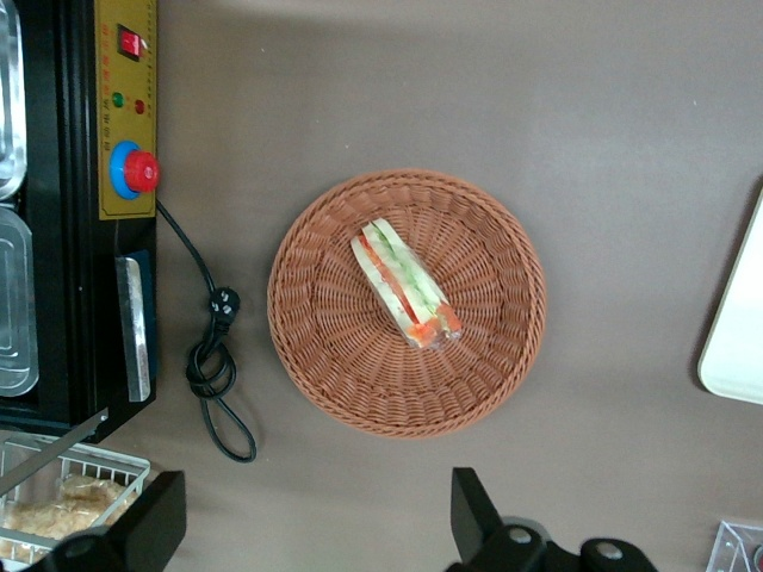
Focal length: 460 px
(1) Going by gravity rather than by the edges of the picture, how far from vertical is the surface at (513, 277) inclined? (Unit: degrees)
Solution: 31
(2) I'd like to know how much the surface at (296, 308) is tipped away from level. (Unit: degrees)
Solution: 56
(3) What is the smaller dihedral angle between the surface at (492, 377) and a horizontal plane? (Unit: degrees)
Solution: 60
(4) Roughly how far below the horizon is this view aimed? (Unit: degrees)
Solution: 79
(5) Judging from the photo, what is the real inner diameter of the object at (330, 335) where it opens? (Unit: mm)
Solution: 273
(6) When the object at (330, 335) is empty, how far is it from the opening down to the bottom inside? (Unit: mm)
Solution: 41
